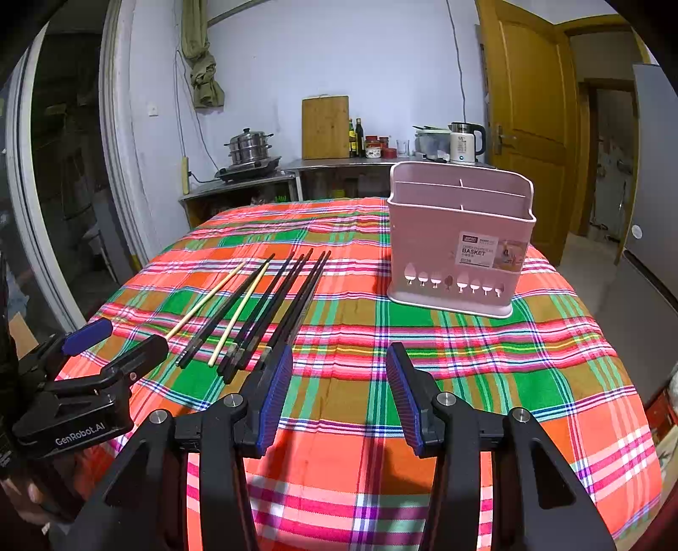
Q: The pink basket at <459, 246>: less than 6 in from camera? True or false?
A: False
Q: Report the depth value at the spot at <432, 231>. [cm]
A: 22.5
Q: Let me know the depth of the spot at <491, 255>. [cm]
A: 21.1
